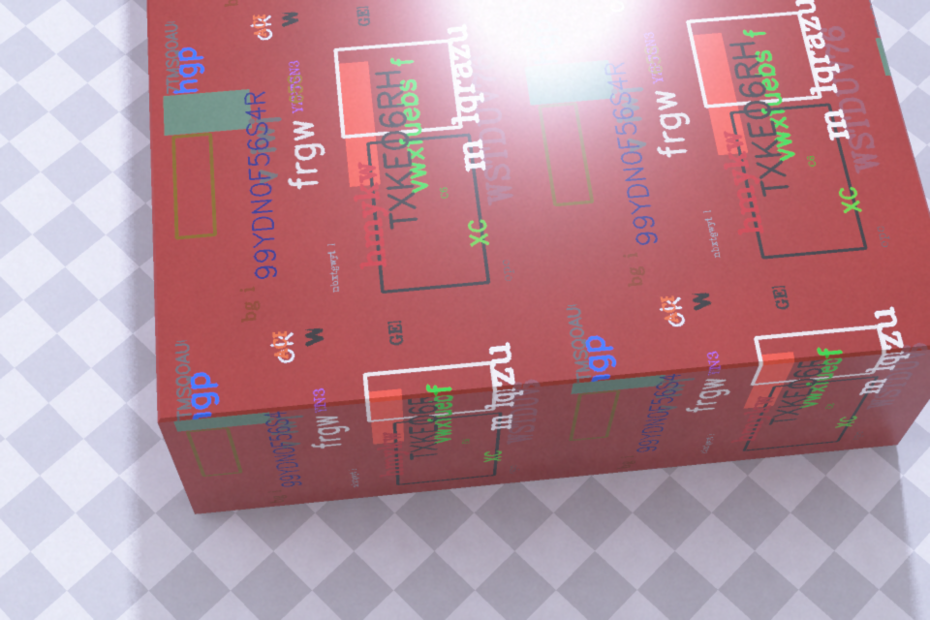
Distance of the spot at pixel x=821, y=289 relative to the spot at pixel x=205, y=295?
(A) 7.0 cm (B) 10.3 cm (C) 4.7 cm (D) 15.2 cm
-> D
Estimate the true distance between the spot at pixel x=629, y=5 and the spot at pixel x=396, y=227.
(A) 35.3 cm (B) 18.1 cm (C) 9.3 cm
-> C
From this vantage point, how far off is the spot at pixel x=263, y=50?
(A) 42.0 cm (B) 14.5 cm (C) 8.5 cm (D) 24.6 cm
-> A
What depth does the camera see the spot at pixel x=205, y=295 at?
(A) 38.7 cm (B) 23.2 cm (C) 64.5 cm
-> A
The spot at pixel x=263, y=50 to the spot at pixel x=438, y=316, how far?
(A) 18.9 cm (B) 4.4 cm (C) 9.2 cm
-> C
